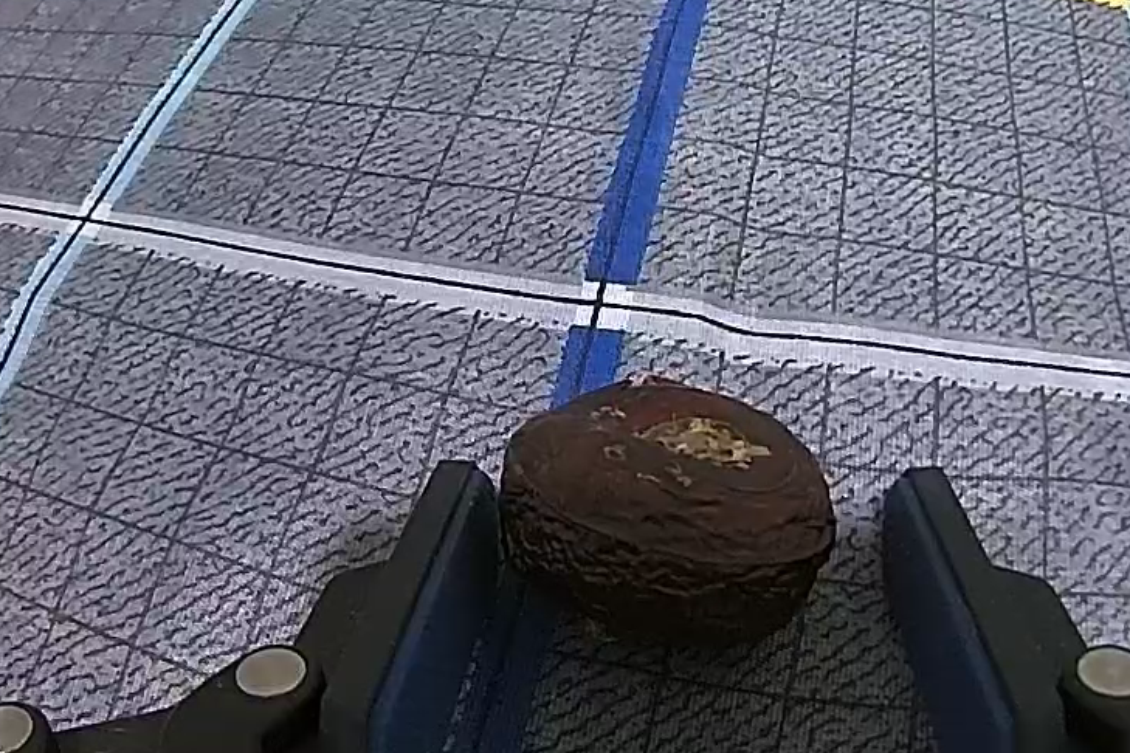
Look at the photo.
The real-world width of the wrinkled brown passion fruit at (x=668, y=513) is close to 4cm.
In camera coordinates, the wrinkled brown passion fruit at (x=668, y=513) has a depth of 10cm.
